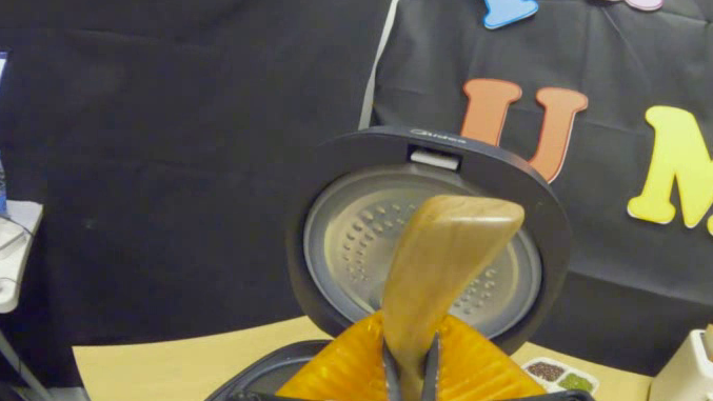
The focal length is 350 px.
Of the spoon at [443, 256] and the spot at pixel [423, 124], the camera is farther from the spot at pixel [423, 124].
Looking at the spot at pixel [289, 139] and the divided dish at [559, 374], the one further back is the spot at pixel [289, 139].
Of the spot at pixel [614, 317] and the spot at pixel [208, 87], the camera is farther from the spot at pixel [208, 87].
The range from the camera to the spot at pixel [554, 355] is 23 inches.
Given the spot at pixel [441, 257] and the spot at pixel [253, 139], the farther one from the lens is the spot at pixel [253, 139].
